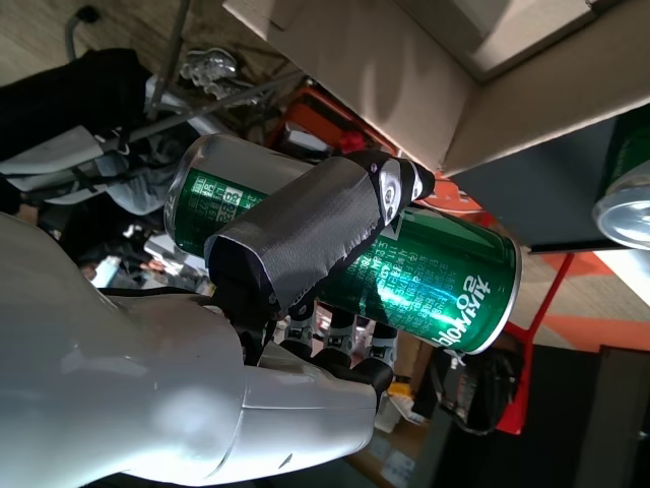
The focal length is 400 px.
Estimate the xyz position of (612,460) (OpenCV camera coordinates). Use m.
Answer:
(1.568, 1.177, 2.180)

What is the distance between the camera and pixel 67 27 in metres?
1.62

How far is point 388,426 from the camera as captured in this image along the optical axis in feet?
13.41

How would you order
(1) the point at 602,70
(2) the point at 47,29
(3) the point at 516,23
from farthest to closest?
(2) the point at 47,29
(3) the point at 516,23
(1) the point at 602,70

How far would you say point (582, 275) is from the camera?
1.78m

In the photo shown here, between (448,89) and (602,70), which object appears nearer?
(602,70)

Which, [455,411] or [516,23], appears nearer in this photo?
[516,23]

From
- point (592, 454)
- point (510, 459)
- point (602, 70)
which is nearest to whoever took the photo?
point (602, 70)

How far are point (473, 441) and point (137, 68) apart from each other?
3.06 meters

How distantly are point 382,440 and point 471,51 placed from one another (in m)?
4.58

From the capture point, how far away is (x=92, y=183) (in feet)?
4.29

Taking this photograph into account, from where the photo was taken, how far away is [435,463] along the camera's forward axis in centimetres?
295.5

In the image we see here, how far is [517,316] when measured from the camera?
8.427 feet

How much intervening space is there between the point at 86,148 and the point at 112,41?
1.07m

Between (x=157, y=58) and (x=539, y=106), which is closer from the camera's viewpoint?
(x=539, y=106)

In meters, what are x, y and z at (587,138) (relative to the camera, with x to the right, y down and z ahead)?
(0.207, -0.086, 0.316)

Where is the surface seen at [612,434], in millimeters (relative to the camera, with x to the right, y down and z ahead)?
(1604, 1061, 2228)

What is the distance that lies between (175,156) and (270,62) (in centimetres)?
49.7

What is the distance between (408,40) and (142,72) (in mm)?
1182

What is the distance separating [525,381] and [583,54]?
62.94 inches

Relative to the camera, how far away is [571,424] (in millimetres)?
2446

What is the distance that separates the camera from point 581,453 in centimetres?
232.7

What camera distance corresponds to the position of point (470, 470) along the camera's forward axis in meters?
2.80
